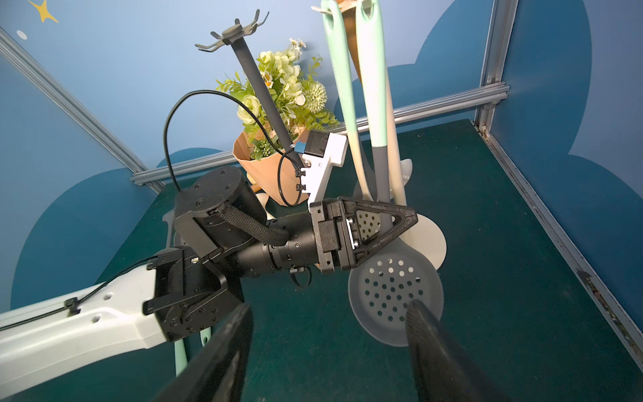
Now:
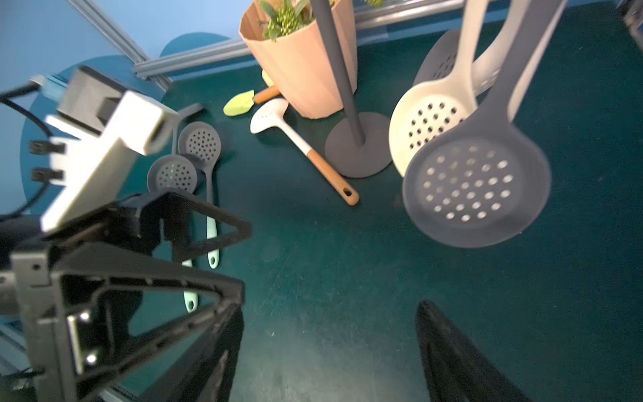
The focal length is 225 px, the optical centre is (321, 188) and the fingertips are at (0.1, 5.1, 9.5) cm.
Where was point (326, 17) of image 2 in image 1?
[290, 147]
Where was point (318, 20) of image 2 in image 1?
[285, 148]
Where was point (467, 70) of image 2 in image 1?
[367, 190]
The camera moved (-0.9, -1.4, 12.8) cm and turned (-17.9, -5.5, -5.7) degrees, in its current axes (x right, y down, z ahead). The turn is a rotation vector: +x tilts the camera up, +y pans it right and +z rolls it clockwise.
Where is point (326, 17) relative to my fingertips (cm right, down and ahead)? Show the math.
Match in image 1: (290, 147)
Lens distortion: small, but non-square pixels can throw off triangulation
Estimated depth ≈ 24.0 cm
Right of the camera ≈ 0.5 cm
Down from the camera ≈ -16.9 cm
From the fingertips = (right, down, depth) - fingertips = (0.5, -16.9, 24.0) - (0.1, 5.1, 9.5) = (0.4, -22.0, 14.5) cm
If I closed now, would that point be between the fingertips? no
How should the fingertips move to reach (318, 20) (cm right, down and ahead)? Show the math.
Match in image 1: (285, 148)
Lens distortion: small, but non-square pixels can throw off triangulation
Estimated depth ≈ 24.3 cm
Right of the camera ≈ -0.4 cm
Down from the camera ≈ -16.9 cm
From the fingertips = (right, down, depth) - fingertips = (-0.4, -16.9, 24.3) - (0.1, 5.1, 9.5) = (-0.5, -22.0, 14.8) cm
If I closed now, would that point be between the fingertips? no
